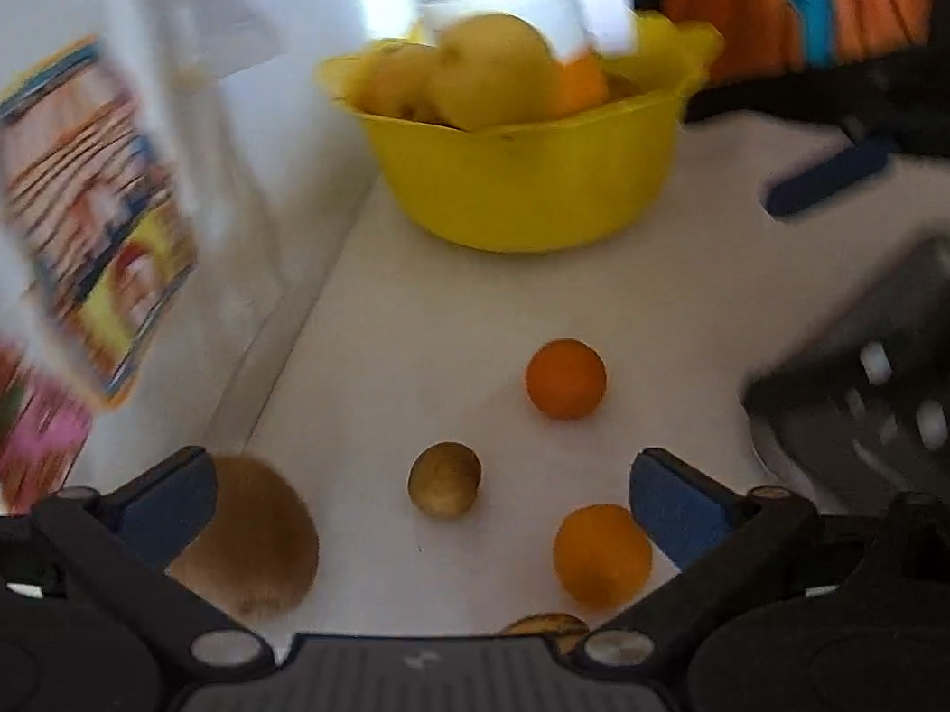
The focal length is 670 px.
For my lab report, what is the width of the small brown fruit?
26 mm

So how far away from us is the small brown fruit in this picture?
230 mm

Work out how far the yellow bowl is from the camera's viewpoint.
298 mm

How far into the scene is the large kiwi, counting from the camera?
200 mm

